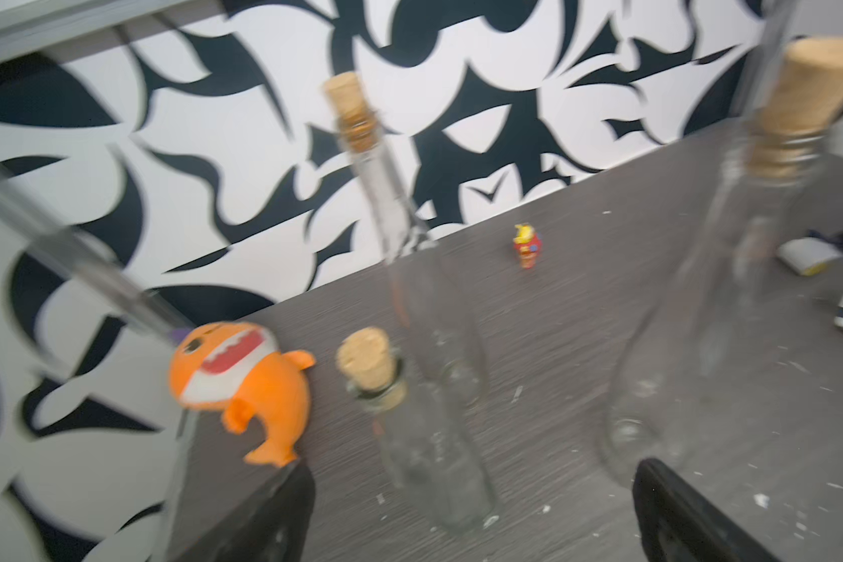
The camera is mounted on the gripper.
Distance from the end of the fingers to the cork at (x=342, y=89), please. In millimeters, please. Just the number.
196
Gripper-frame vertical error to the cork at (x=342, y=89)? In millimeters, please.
up by 97
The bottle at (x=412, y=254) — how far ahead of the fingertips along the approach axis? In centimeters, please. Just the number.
19
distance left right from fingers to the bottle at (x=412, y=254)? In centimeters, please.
left by 4
